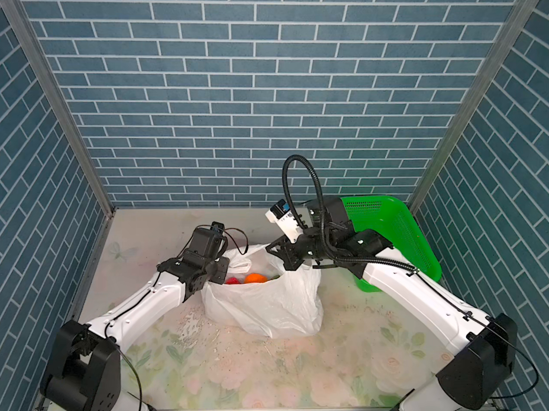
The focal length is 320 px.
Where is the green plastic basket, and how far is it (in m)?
(415, 248), 1.043 m
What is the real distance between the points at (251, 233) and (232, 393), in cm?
55.1
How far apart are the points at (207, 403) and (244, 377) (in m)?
0.111
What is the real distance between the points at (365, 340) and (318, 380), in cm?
17.9
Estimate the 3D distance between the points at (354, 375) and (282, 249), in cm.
43.7
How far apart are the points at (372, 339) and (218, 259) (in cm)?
50.5
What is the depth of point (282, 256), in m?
0.741
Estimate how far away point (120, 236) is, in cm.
115.8
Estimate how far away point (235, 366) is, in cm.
85.9
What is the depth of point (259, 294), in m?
0.825
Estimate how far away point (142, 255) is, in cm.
108.9
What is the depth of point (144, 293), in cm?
54.1
